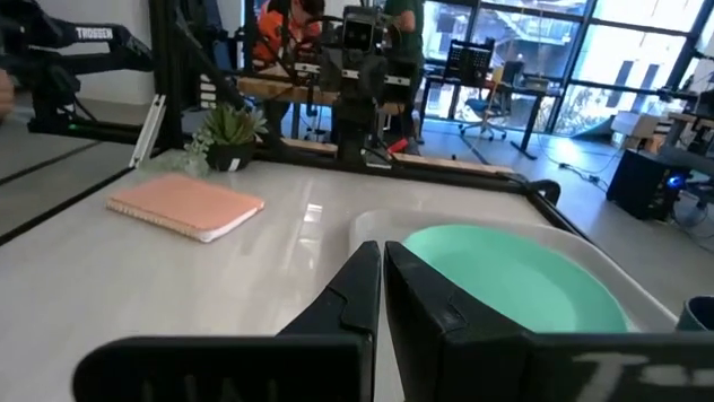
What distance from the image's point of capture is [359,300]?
69mm

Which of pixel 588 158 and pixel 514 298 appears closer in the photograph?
pixel 514 298

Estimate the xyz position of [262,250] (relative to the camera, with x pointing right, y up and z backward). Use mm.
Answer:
(-112, -58, -434)

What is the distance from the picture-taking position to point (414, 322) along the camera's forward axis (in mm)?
72

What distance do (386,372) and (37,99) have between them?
2.693ft

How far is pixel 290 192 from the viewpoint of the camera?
59.4cm

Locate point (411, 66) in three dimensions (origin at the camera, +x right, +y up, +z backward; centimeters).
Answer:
(8.7, 21.4, -58.3)

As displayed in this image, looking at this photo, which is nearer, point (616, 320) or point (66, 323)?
point (66, 323)

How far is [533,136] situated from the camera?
4377mm

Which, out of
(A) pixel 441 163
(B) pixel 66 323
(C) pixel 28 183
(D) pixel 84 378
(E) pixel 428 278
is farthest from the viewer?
(A) pixel 441 163

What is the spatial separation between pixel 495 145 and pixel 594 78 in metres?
1.50

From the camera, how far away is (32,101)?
2.290ft

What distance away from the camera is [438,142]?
3578 mm

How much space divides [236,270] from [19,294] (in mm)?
187

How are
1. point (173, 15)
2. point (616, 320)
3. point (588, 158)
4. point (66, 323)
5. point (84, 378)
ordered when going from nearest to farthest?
1. point (84, 378)
2. point (66, 323)
3. point (616, 320)
4. point (173, 15)
5. point (588, 158)

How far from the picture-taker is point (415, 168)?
75.0 centimetres

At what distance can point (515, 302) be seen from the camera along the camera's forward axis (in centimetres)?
39.5

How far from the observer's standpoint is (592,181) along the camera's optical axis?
3.41 metres

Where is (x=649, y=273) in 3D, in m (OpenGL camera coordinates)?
(1.667, -0.416, -2.095)

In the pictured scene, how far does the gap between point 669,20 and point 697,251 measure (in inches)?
111.97

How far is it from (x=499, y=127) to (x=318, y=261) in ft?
13.83

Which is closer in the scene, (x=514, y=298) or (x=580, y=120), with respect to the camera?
(x=514, y=298)

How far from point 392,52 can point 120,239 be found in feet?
1.49
